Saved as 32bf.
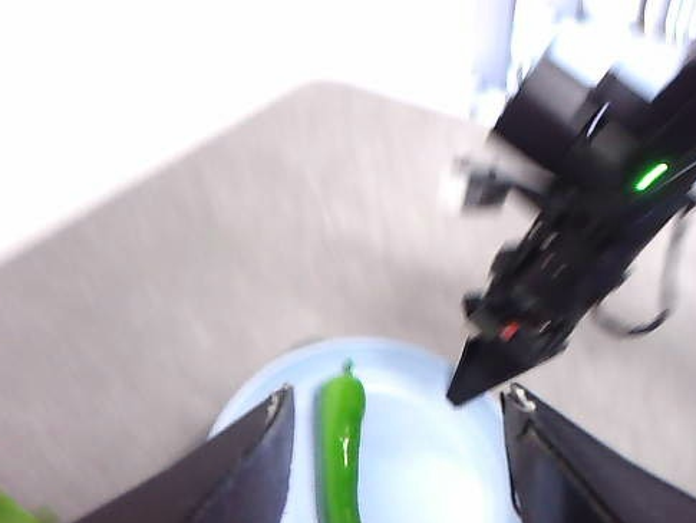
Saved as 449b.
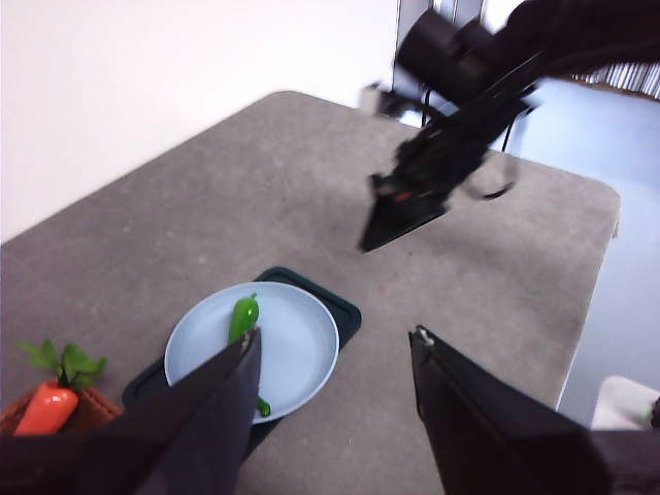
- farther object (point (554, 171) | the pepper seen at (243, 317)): point (554, 171)
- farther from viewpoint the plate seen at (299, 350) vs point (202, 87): point (202, 87)
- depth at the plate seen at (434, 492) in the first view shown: 50.4 cm
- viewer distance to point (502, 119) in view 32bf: 35.3 cm
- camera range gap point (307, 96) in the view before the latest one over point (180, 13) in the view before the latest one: 18.4 cm
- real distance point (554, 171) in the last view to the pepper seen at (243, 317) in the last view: 64.7 cm
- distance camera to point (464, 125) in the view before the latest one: 95.4 cm
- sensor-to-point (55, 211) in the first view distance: 81.1 cm
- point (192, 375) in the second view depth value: 10.0 cm
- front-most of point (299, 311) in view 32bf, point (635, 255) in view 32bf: point (635, 255) in view 32bf
